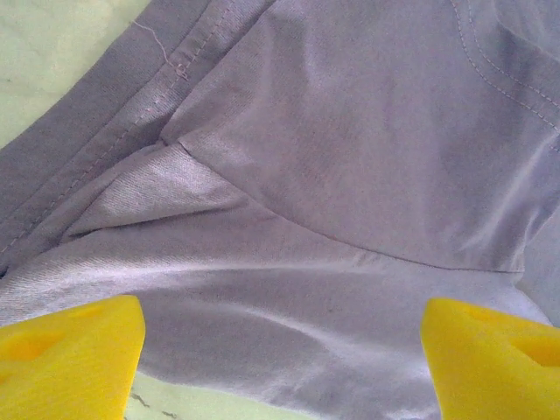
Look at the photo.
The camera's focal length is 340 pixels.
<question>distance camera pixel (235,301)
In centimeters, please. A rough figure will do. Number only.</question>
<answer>14</answer>
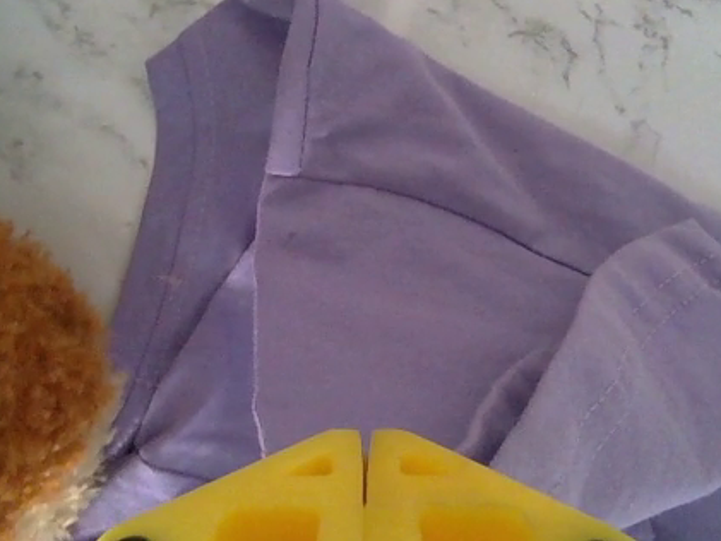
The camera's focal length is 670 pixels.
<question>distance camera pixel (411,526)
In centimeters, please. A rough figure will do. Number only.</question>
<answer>7</answer>
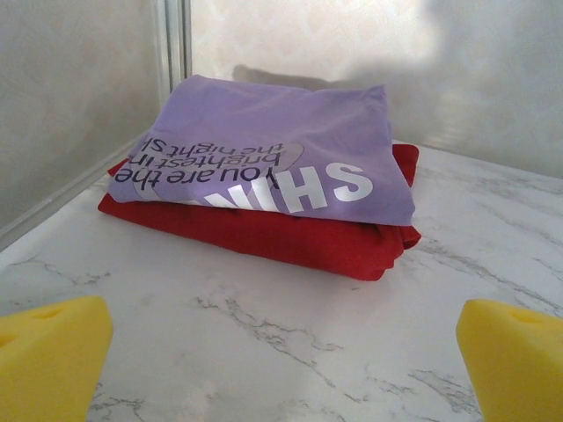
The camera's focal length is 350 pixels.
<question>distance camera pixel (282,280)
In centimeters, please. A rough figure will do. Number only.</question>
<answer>25</answer>
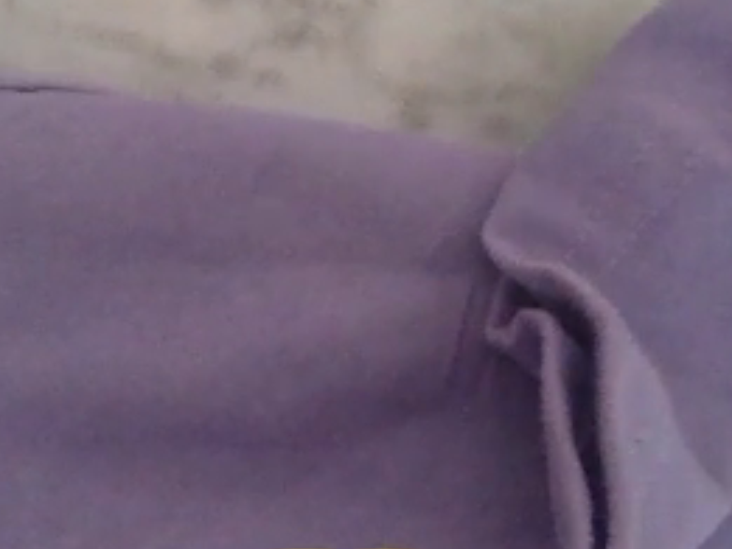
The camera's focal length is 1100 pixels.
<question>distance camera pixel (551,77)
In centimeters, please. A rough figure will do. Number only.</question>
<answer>18</answer>
